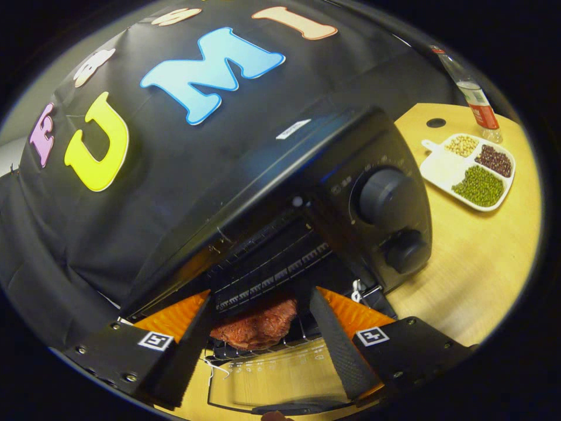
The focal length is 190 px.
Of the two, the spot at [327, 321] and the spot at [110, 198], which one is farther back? spot at [110, 198]
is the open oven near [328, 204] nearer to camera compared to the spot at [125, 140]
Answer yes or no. Yes
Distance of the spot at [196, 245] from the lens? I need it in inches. 3.9
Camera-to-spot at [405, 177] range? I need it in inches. 3.3
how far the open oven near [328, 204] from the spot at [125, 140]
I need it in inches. 22.2
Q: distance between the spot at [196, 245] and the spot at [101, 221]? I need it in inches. 26.6
